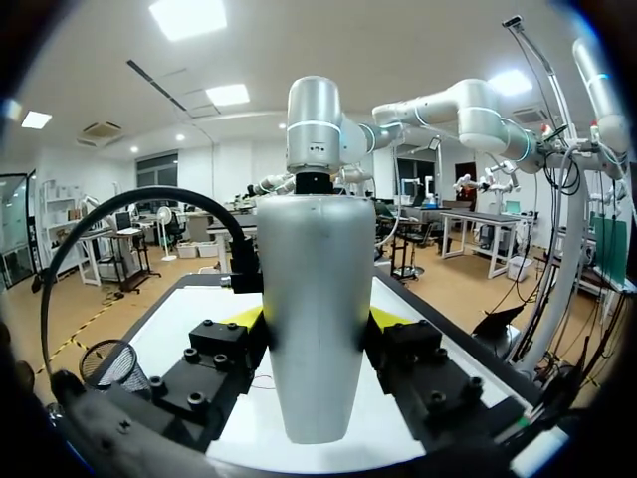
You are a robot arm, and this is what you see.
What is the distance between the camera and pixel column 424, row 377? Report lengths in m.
0.05m
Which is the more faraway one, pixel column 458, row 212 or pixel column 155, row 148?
Pixel column 155, row 148
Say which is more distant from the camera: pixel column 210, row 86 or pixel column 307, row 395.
Pixel column 210, row 86
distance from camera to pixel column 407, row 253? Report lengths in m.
3.23m
